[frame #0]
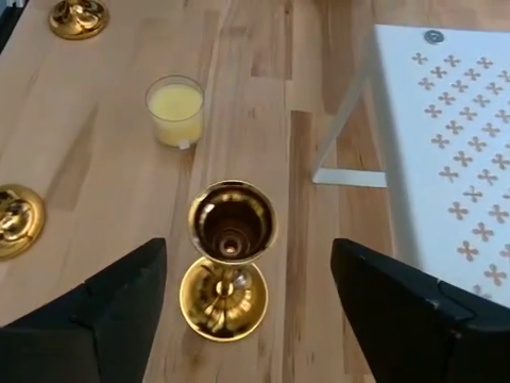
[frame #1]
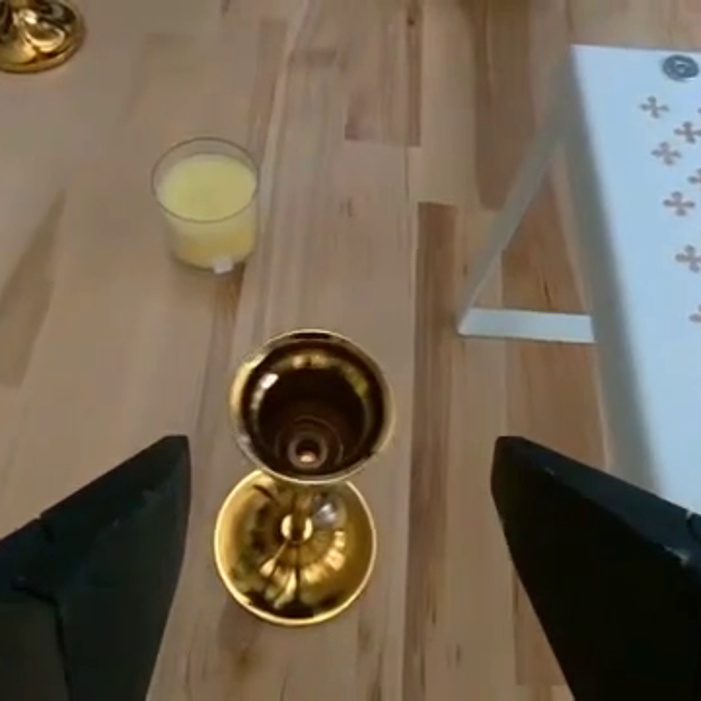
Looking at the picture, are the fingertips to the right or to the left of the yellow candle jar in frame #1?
Right.
